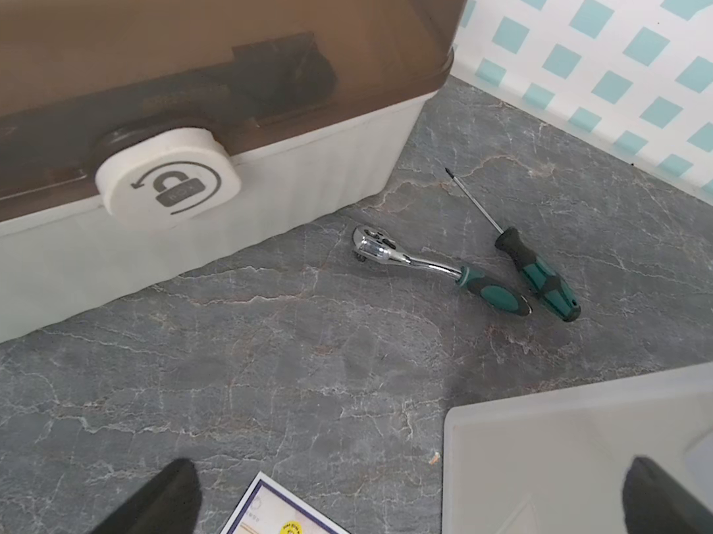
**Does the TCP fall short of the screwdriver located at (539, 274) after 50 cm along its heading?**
no

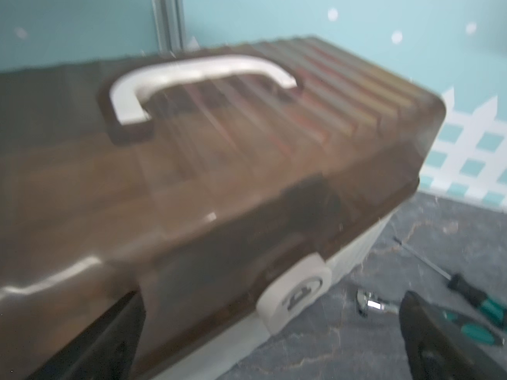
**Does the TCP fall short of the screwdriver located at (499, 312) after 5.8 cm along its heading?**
yes

